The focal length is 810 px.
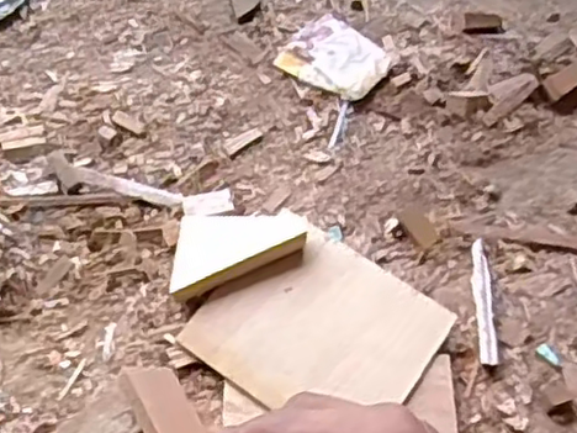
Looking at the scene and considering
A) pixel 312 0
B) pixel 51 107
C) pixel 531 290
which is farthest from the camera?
pixel 312 0

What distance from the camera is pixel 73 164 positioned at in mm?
716

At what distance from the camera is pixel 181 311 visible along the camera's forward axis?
64.5 cm

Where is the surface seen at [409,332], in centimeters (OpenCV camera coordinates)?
(9.1, 8.7, 62.2)

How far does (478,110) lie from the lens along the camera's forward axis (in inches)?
29.92

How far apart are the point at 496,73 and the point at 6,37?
0.483 metres

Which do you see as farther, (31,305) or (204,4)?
(204,4)

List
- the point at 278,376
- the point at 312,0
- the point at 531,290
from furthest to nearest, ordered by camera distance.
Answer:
the point at 312,0 → the point at 531,290 → the point at 278,376

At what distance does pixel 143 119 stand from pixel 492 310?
35.0cm

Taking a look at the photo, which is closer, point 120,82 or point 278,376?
point 278,376

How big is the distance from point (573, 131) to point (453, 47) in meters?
0.139

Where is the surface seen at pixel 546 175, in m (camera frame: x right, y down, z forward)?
(0.230, -0.037, 0.743)

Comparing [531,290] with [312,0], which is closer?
[531,290]

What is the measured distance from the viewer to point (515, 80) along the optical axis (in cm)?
77.8

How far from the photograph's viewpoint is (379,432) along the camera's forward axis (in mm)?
283

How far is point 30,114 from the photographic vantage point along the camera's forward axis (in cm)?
74.3

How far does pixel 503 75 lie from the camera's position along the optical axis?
791 millimetres

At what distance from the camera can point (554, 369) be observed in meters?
0.635

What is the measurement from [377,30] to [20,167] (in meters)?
0.377

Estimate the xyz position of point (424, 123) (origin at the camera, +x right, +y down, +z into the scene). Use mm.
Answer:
(125, -86, 755)

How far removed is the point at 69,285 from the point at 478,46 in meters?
0.458

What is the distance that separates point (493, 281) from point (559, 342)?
66 millimetres

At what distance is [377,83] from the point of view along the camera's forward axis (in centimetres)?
77.2
